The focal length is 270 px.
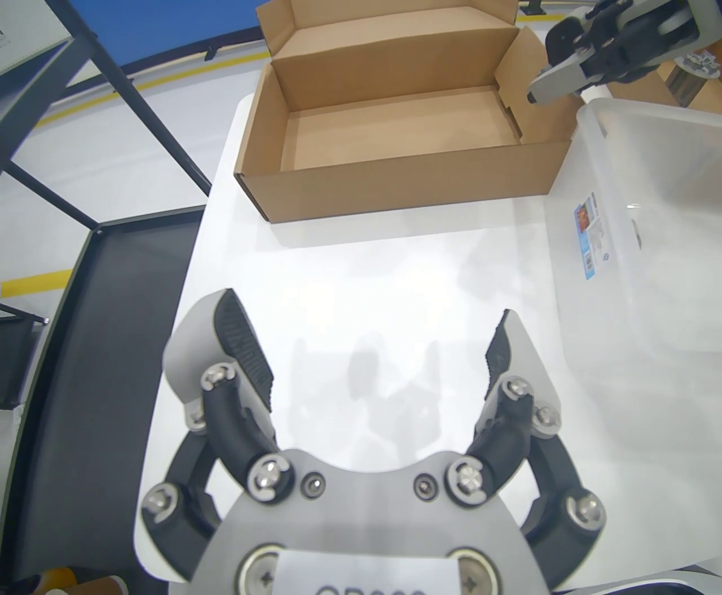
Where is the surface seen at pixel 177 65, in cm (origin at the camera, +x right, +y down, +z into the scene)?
(-106.2, -138.7, 147.9)

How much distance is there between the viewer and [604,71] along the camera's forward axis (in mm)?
146

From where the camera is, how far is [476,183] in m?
0.251

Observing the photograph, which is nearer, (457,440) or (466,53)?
(457,440)

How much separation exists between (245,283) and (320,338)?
0.327 feet

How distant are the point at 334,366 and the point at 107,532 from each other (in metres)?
0.432

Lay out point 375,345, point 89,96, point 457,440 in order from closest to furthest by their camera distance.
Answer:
point 457,440 < point 375,345 < point 89,96

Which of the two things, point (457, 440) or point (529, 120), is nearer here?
point (457, 440)

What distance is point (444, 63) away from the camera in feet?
1.072

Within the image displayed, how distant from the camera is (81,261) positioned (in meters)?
0.540

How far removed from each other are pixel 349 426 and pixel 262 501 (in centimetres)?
16.2

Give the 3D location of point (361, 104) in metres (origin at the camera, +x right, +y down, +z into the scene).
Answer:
(0.006, -0.264, 0.356)

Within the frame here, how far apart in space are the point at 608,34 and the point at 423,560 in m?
0.267

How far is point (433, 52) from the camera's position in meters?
0.316

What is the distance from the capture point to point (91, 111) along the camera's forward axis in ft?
4.563

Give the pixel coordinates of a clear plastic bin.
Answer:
[648,114]

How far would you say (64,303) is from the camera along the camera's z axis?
0.499 m

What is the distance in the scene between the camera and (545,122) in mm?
260
